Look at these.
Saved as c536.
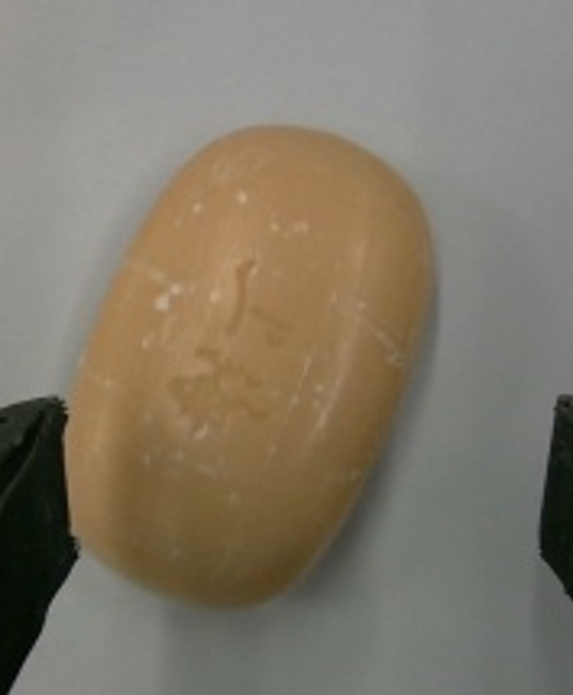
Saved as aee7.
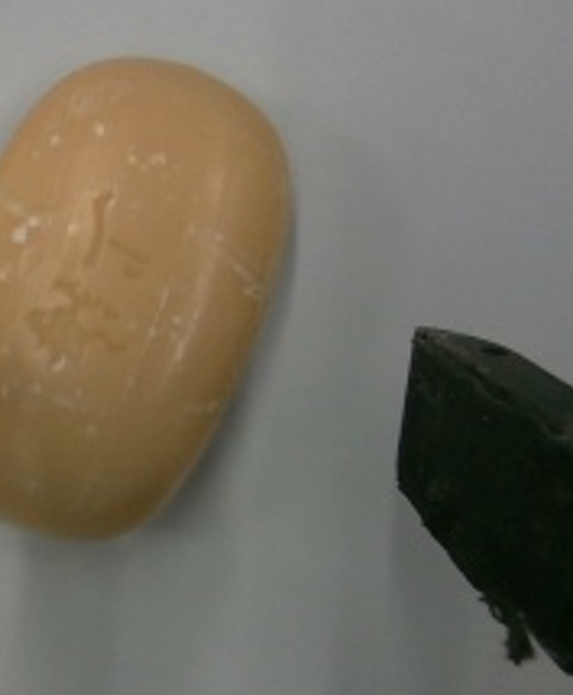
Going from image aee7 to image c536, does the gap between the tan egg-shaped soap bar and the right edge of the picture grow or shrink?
shrink
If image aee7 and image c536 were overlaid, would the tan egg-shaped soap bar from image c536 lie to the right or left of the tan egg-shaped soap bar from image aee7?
right
